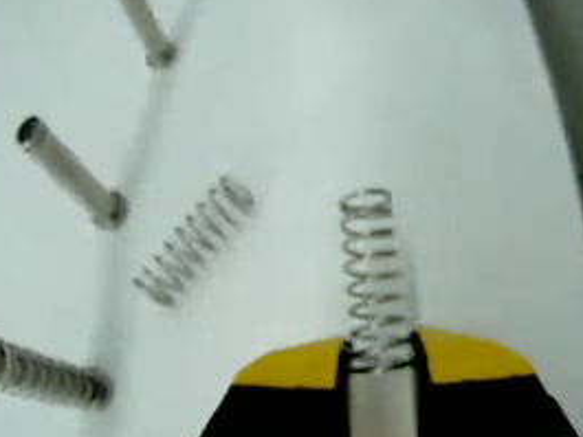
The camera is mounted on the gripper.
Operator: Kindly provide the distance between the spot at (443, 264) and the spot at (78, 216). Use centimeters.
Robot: About 14.9 centimeters, straight-line.
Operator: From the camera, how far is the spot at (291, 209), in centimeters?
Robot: About 17.1 centimeters from the camera.
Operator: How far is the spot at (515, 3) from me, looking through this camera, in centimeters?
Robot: Close to 19.2 centimeters.
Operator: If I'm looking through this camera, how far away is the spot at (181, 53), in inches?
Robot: I'd estimate 8.6 inches.
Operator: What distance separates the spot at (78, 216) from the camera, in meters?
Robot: Looks like 0.190 meters.
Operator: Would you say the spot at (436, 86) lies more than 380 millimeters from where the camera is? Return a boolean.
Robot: false
